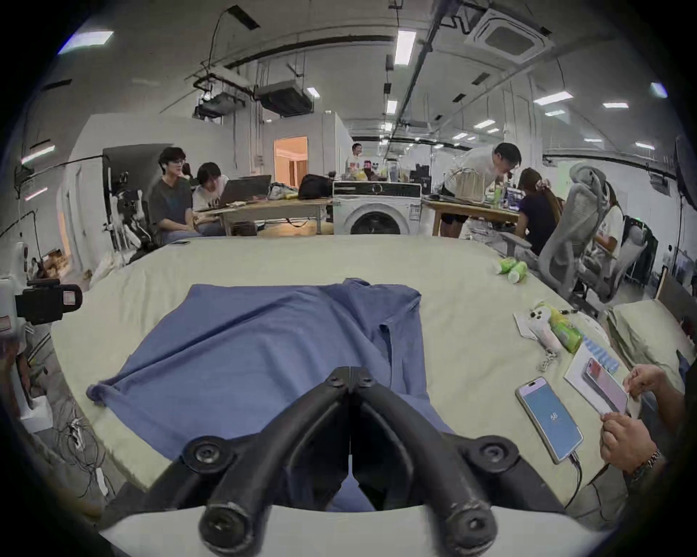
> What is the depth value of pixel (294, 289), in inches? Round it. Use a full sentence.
The depth of pixel (294, 289) is 19 inches.
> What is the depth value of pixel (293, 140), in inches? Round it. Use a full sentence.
The depth of pixel (293, 140) is 205 inches.
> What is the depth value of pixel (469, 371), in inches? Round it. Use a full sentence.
The depth of pixel (469, 371) is 11 inches.
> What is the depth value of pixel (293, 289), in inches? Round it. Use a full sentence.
The depth of pixel (293, 289) is 19 inches.
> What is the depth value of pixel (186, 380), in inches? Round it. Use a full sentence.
The depth of pixel (186, 380) is 9 inches.
